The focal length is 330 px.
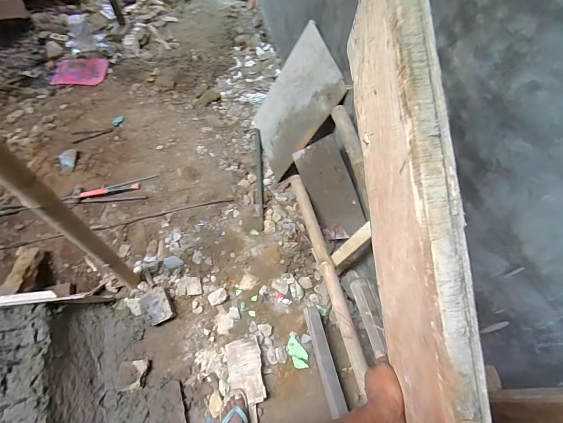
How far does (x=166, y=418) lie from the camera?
4.092ft

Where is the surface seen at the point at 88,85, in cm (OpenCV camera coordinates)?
(-128.7, -83.9, 217.1)

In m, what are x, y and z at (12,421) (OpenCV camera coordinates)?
(-0.903, 0.705, 1.093)

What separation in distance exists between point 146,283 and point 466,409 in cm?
146.9

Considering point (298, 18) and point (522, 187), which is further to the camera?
point (298, 18)

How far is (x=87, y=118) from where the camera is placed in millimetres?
1971

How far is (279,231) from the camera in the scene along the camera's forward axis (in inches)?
66.13

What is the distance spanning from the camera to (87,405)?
125.0cm

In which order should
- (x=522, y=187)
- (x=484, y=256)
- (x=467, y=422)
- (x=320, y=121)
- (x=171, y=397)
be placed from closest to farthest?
(x=467, y=422) < (x=522, y=187) < (x=484, y=256) < (x=171, y=397) < (x=320, y=121)

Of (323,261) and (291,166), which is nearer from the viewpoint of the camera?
(323,261)

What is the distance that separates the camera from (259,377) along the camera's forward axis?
131.0 centimetres

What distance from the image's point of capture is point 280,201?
177.3 cm

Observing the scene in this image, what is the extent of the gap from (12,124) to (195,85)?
110.7 cm

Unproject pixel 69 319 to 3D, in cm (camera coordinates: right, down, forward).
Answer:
(-87.7, 44.5, 134.4)

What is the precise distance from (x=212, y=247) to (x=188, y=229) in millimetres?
162

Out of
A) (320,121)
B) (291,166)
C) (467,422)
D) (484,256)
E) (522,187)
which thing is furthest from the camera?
(291,166)

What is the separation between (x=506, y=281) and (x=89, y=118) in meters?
2.206

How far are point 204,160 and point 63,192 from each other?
71.6 centimetres

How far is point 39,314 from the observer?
1247 mm

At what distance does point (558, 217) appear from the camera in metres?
0.584

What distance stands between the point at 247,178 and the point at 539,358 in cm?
142.4

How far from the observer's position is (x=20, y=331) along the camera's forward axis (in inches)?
47.29

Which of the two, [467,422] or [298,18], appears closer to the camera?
[467,422]
